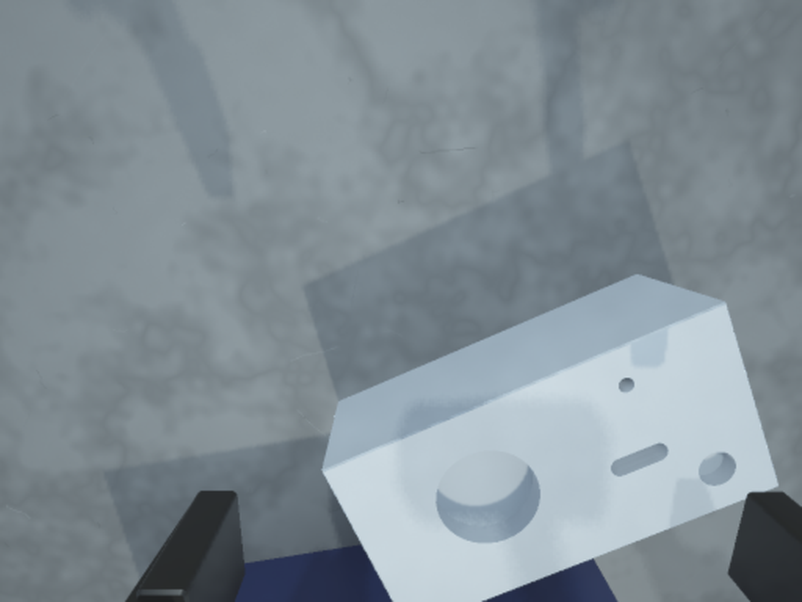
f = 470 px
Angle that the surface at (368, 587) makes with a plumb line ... 0 degrees
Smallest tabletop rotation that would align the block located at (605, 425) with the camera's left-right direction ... 24 degrees
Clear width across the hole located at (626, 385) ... 0.004m
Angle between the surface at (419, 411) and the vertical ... 0 degrees
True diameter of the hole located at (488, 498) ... 0.030m
